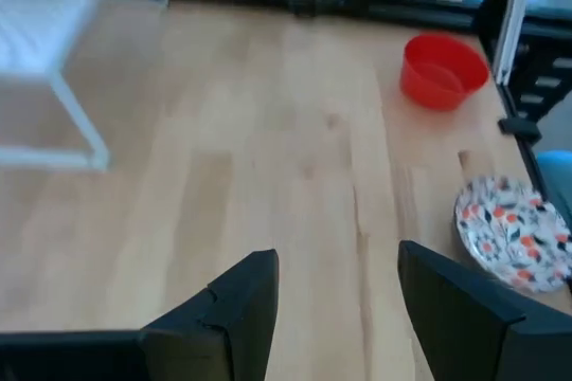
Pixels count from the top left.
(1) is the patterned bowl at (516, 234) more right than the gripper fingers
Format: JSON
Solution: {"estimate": true}
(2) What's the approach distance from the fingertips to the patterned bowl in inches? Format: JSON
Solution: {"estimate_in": 9.2}
